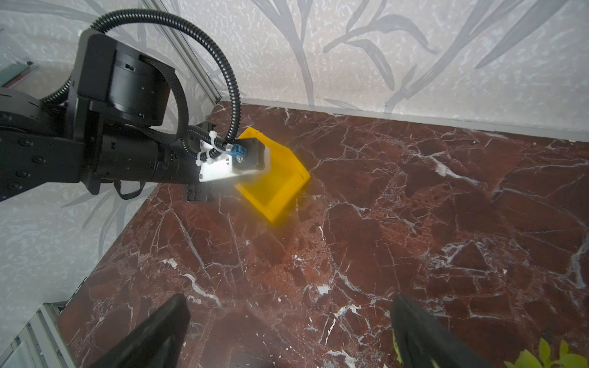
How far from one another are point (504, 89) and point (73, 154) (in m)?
0.609

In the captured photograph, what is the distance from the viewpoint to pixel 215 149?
241mm

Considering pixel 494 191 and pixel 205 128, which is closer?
pixel 205 128

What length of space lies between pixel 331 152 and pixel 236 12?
377mm

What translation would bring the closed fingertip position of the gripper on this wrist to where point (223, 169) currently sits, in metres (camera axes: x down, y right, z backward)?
(-0.069, -0.080, -0.156)

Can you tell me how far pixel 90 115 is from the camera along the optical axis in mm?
187

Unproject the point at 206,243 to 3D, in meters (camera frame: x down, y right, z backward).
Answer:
(0.121, -0.183, -0.462)

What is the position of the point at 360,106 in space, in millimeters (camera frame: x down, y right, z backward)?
(-187, 184, -526)

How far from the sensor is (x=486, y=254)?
30.3 centimetres

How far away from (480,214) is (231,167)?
390 millimetres

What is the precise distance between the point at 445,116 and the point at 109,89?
56.9cm

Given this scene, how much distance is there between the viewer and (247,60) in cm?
58.0

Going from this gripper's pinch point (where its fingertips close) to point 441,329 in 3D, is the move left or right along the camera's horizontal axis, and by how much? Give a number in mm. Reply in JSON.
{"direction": "right", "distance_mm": 52}

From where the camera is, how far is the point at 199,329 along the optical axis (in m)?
0.377

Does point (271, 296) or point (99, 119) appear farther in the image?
point (271, 296)

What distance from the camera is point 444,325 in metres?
0.281

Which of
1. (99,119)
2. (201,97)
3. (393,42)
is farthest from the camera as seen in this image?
(201,97)

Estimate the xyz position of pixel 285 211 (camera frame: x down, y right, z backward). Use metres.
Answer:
(0.052, -0.006, -0.438)

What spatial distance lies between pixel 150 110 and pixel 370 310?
0.378 metres

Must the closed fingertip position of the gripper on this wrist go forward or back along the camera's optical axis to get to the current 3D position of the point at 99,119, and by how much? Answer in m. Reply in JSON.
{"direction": "forward", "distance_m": 0.095}

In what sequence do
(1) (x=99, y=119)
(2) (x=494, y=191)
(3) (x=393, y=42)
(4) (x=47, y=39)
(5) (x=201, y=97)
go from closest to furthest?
(1) (x=99, y=119) < (2) (x=494, y=191) < (3) (x=393, y=42) < (4) (x=47, y=39) < (5) (x=201, y=97)

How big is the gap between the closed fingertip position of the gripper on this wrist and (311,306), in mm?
283

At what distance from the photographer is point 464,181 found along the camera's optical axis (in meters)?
0.360

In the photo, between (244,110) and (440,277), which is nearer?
(440,277)

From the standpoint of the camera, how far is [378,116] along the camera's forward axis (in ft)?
1.609

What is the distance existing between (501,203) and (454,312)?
7.12 inches

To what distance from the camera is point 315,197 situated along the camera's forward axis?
433 millimetres
